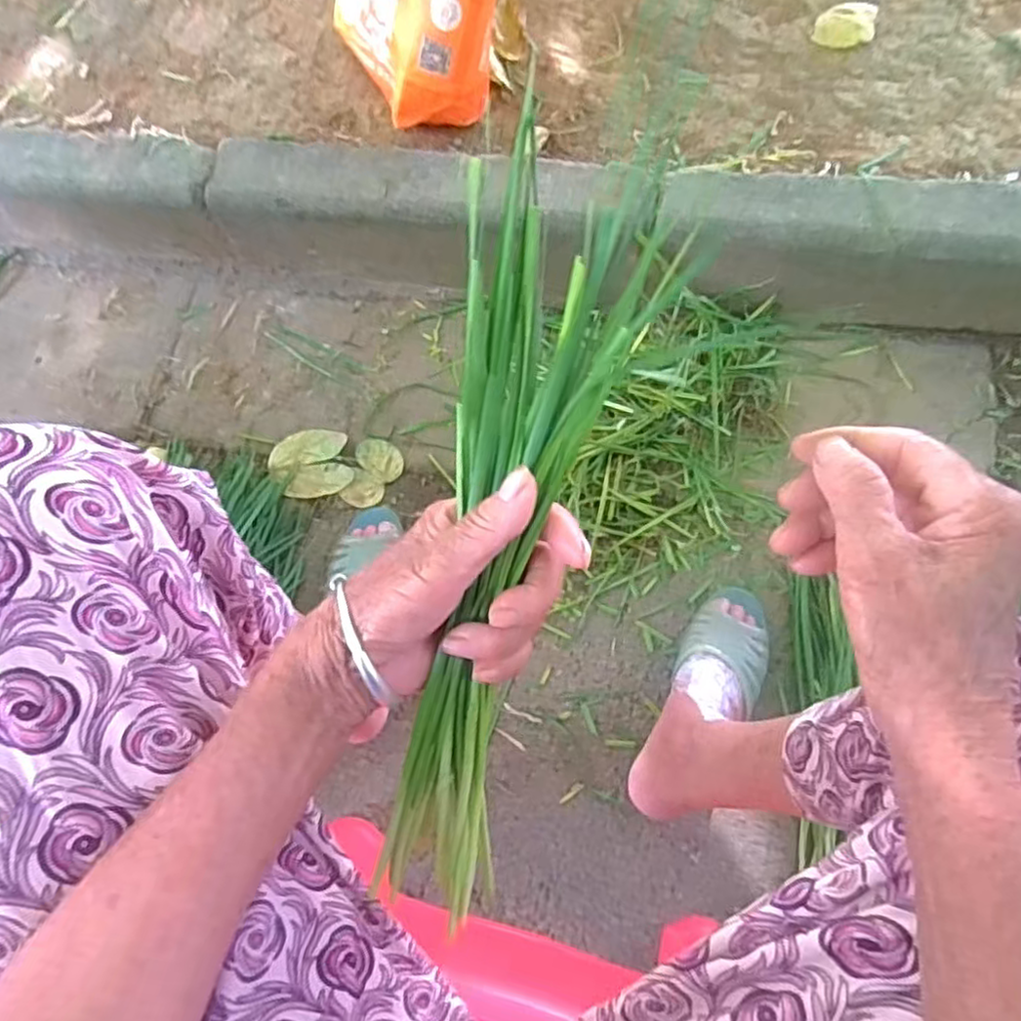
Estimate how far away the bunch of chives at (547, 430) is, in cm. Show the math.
Edges: (530, 62), (427, 849)
True span ≈ 34.7 cm
Span in the image = √((530 − 427)² + (849 − 62)²) = 794 px
Focal length ≈ 690 px
Distance = focal length × true span / span in the image = 690 × 34.7 / 794 = 30.2 cm
